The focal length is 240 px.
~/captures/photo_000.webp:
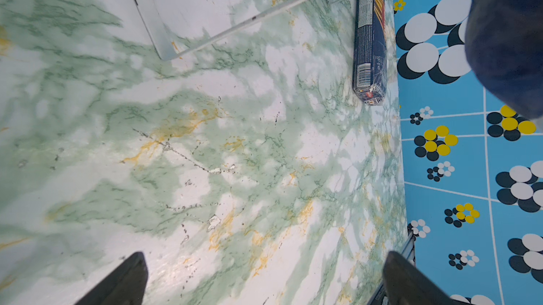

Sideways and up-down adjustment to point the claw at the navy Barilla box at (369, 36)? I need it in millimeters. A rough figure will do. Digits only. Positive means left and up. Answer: [-184, 27]
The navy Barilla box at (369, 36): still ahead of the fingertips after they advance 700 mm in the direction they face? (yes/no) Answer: no
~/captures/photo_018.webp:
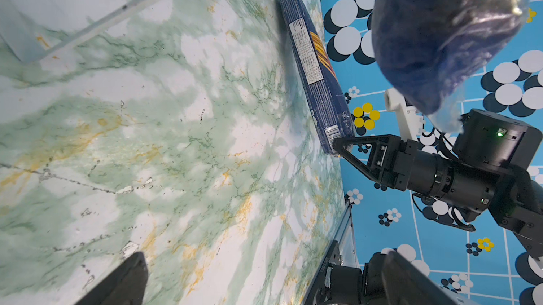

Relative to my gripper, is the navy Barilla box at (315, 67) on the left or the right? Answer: right
